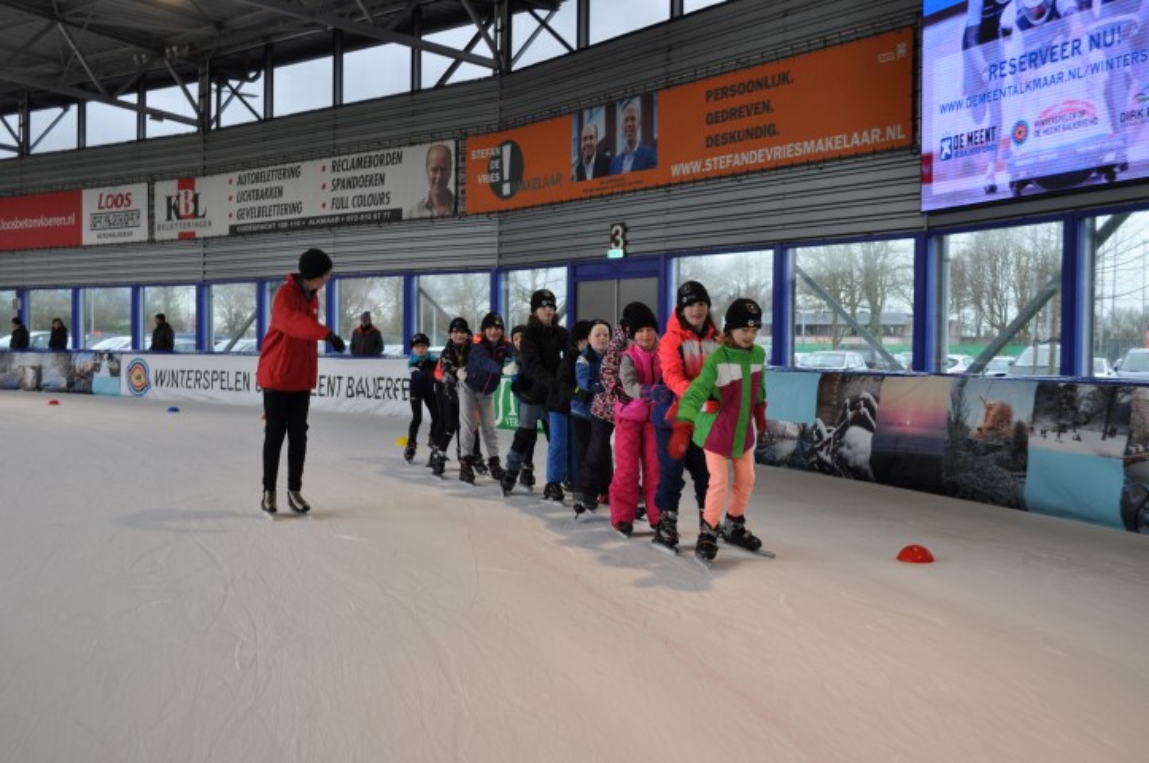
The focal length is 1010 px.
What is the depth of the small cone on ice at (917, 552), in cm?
552.3
